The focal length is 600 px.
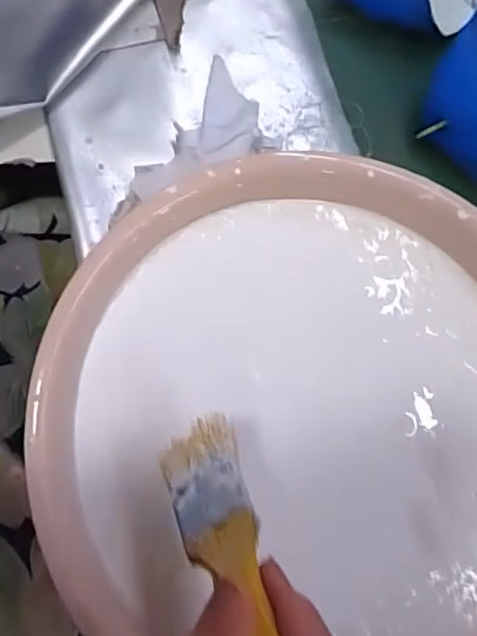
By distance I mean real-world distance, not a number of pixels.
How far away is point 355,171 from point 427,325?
0.351 feet

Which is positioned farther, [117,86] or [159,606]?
[117,86]

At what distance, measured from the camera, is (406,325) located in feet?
1.302

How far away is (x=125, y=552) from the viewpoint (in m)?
0.338

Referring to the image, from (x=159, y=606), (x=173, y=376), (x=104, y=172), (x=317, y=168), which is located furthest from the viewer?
(x=104, y=172)

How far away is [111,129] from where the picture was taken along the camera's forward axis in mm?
484

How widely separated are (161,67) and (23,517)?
0.373 meters

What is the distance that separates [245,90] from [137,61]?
10.0cm

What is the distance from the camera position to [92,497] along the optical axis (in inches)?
13.96

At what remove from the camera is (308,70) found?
518mm

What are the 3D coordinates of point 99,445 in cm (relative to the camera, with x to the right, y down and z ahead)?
(-8.6, 7.5, 38.1)

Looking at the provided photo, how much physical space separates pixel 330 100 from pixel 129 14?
19.9 cm

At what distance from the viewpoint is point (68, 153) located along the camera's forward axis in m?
0.474

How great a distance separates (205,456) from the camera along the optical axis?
307 mm

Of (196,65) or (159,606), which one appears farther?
(196,65)

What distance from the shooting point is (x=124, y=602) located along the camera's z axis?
325mm

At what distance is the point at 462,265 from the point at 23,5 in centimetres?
42.8

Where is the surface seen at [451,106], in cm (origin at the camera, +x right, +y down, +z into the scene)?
(17.8, -18.0, 49.4)

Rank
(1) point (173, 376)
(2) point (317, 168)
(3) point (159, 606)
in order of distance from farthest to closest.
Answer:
(1) point (173, 376)
(2) point (317, 168)
(3) point (159, 606)

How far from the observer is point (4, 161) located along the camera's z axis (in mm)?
474

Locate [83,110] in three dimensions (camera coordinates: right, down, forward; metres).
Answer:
(-0.133, -0.179, 0.481)

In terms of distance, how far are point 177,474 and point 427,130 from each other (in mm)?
369

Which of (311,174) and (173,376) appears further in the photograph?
(173,376)
